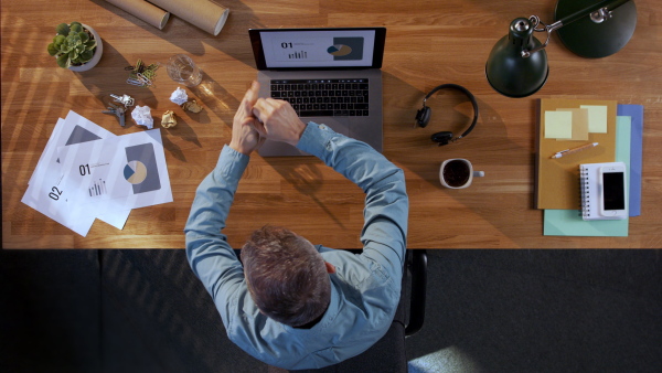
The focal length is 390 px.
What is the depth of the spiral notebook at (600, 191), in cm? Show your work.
Endpoints: (603, 162), (603, 219)
True size ≈ 17.7 cm
Size in the image = 219 - 162 = 57 px
Depth = focal length * true size / size in the image = 390 * 17.7 / 57 = 121.1 cm
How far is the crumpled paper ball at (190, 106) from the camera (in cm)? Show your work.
Endpoints: (188, 100), (199, 113)
True size ≈ 5.4 cm
Size in the image = sqrt((199 - 188)^2 + (113 - 100)^2) = 17 px
Depth = focal length * true size / size in the image = 390 * 5.4 / 17 = 123.9 cm
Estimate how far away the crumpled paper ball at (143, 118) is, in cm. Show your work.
Endpoints: (147, 105), (147, 128)
True size ≈ 7.3 cm
Size in the image = 128 - 105 = 23 px
Depth = focal length * true size / size in the image = 390 * 7.3 / 23 = 123.8 cm
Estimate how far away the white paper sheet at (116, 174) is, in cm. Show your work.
Endpoints: (81, 185), (167, 169)
True size ≈ 28.6 cm
Size in the image = sqrt((167 - 81)^2 + (185 - 169)^2) = 87 px
Depth = focal length * true size / size in the image = 390 * 28.6 / 87 = 128.2 cm
